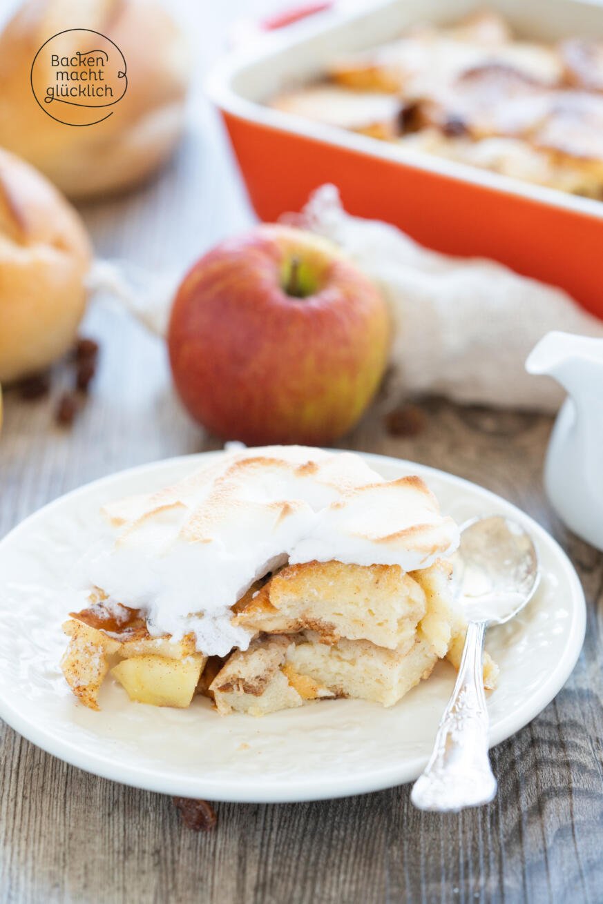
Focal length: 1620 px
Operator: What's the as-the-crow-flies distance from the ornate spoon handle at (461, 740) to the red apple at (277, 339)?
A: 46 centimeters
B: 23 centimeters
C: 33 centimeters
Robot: B: 23 centimeters
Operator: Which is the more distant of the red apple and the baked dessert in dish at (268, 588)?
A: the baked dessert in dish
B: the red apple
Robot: B: the red apple
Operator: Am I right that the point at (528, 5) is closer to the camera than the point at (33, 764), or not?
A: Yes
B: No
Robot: B: No
